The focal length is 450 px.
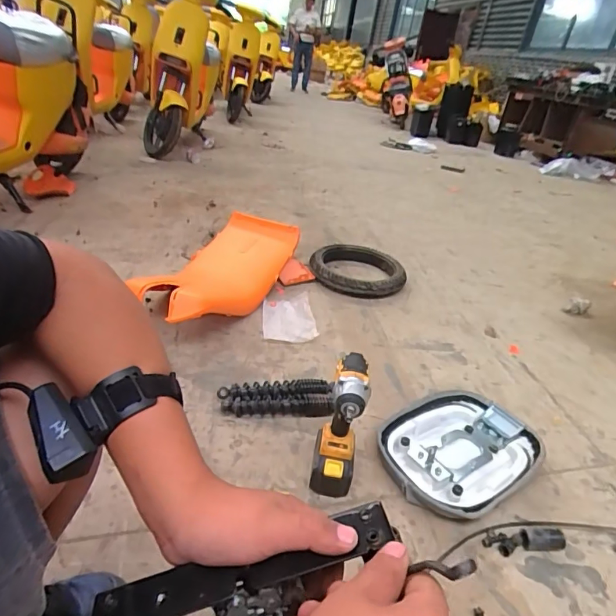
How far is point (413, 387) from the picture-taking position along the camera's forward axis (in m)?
1.225

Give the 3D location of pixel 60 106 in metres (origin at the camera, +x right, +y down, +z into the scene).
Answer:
(-0.979, -0.798, 1.763)

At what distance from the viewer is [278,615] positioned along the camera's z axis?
322 mm

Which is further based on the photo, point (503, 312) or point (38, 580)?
point (503, 312)

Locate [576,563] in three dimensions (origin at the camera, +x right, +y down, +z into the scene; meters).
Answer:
(0.489, 0.466, 0.815)

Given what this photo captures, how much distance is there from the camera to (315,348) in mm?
1308

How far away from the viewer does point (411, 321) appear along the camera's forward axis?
149.4cm

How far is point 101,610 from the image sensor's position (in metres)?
0.296

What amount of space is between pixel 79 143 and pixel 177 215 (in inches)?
22.47

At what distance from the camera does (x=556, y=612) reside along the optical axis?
0.733 m

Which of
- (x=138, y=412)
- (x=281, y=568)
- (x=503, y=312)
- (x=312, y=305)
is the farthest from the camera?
(x=503, y=312)

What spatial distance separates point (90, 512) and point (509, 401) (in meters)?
1.018

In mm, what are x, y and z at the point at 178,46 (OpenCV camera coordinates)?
(-718, -1451, 2479)

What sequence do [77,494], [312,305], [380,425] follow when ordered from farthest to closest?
1. [312,305]
2. [380,425]
3. [77,494]

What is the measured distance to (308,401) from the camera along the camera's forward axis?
1044mm

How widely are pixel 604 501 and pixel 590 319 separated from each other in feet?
3.134

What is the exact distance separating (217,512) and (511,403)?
1.089 metres

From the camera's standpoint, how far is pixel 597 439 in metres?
1.112

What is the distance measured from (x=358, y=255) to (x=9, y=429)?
1.591 m

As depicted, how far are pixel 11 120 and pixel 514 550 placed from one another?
2050mm

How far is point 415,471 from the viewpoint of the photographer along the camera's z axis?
936mm

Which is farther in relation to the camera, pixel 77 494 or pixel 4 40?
pixel 4 40

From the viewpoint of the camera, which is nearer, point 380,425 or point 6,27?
point 380,425
